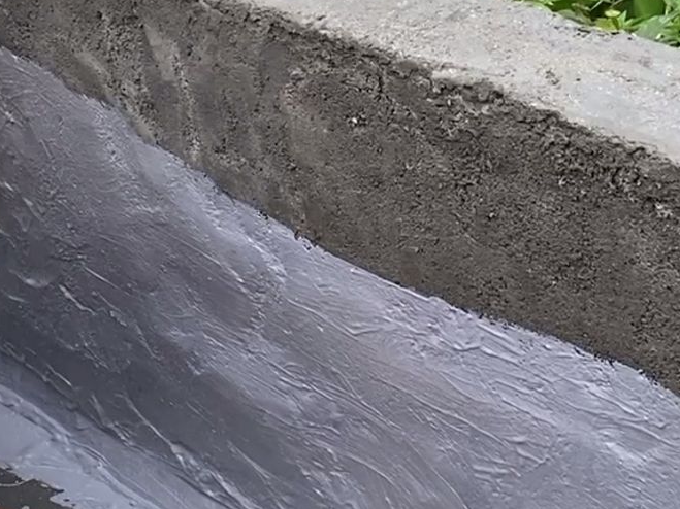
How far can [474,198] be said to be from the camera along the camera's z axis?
1.75 meters

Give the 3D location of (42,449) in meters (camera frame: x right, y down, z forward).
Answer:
(-0.51, 0.34, 2.48)

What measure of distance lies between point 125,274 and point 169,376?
178mm

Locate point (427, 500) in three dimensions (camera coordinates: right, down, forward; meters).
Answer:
(0.12, 0.34, 2.05)

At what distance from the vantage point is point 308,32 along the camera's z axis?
69.5 inches

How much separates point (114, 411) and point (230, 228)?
1.74 ft

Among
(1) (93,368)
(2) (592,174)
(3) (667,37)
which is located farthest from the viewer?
(1) (93,368)

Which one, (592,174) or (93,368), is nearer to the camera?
(592,174)

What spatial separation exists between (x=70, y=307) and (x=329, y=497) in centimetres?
55

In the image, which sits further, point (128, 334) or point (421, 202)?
point (128, 334)

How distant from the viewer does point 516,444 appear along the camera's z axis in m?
1.90

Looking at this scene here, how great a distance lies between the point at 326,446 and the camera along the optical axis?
214 cm

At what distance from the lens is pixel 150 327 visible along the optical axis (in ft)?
7.44

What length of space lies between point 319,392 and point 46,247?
1.84 ft

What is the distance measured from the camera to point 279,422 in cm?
217

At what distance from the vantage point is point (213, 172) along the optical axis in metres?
2.01

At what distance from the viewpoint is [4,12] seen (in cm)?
211

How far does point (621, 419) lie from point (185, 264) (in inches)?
26.9

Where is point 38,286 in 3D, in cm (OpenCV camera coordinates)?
(-50, 5, 241)

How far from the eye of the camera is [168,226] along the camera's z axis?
83.7 inches

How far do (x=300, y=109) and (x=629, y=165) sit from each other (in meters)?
0.44

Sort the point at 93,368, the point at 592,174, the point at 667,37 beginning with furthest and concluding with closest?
the point at 93,368 → the point at 667,37 → the point at 592,174
